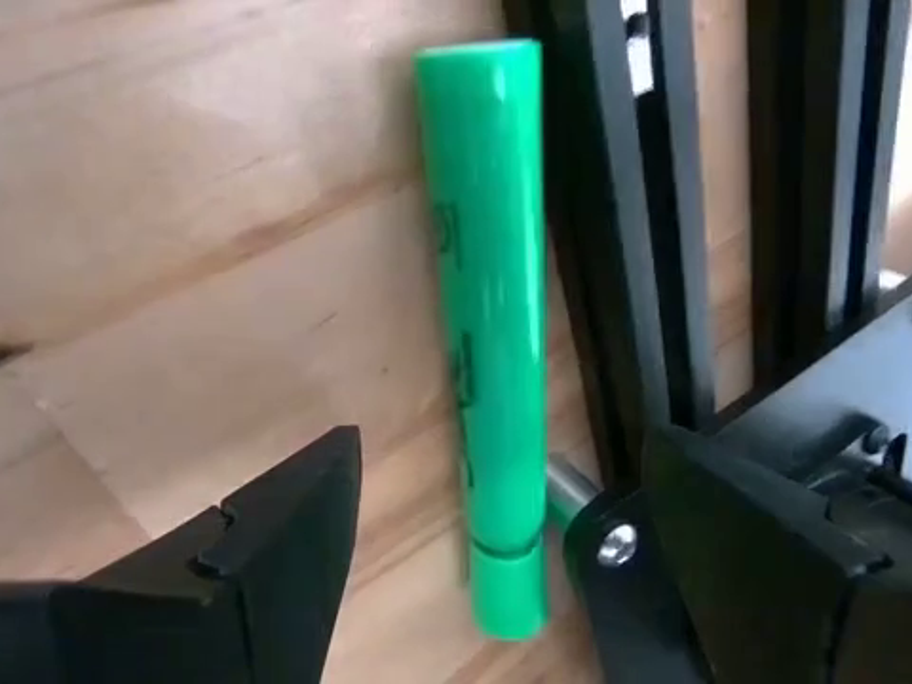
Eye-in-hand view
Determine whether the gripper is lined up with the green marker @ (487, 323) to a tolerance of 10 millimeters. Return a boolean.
false
